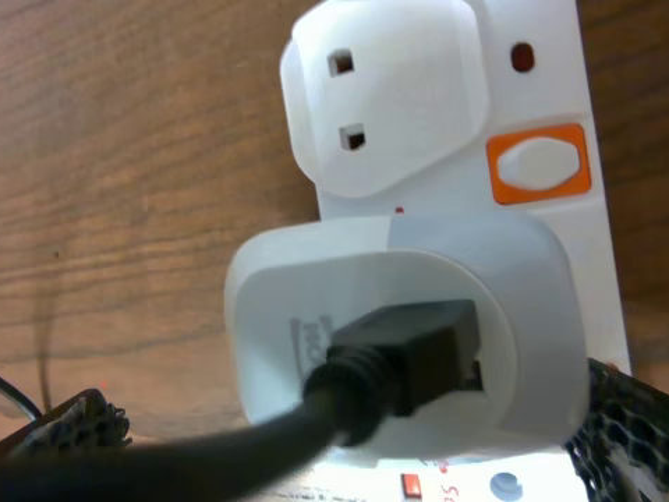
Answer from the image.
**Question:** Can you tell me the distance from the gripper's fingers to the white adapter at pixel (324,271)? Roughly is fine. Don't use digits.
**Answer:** three centimetres

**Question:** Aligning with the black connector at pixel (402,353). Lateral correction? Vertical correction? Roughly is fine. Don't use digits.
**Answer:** one centimetre right, four centimetres up

